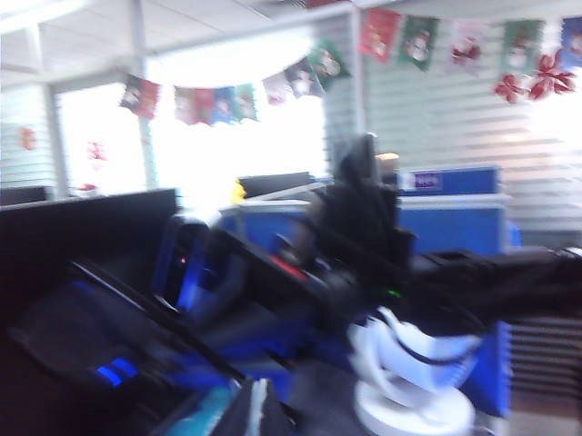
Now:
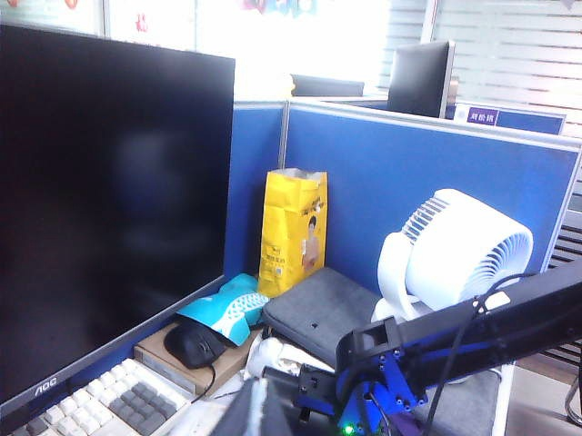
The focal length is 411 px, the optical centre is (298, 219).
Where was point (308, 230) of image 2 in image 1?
hidden
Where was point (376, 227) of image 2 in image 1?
hidden
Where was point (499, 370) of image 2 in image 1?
[491, 428]
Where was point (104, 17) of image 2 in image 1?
[61, 156]
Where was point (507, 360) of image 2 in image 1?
moved
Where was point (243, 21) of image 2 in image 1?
[195, 134]
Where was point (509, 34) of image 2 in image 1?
[433, 106]
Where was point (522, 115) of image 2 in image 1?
[463, 172]
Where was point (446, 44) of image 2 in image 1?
[368, 133]
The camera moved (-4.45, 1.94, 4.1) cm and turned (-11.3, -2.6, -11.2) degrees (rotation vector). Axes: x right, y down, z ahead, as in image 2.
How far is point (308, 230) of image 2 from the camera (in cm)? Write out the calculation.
Same point in image 1: hidden, so can't triangulate
Depth by eye ≈ 90.3 cm
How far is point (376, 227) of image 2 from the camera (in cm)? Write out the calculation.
Same point in image 1: hidden, so can't triangulate
Depth by eye ≈ 91.7 cm
